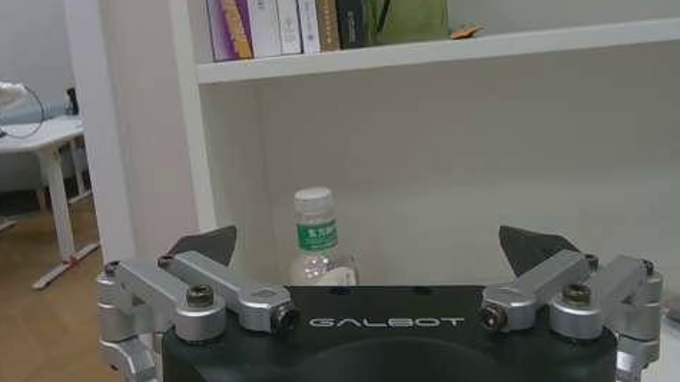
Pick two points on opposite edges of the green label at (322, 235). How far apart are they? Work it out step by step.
True span ≈ 4.0 cm
Edges: (297, 238), (336, 234)
Span in pixels = √((336 - 297)² + (238 - 234)²) = 39 px
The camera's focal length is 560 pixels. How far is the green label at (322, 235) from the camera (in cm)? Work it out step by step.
Distance = focal length · true span / span in pixels = 560 · 4.0 / 39 = 57.4 cm
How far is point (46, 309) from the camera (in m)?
2.578
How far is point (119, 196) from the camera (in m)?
0.822
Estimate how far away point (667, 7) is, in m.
0.726
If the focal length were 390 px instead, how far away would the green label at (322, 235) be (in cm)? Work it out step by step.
Distance = focal length · true span / span in pixels = 390 · 4.0 / 39 = 40.0 cm
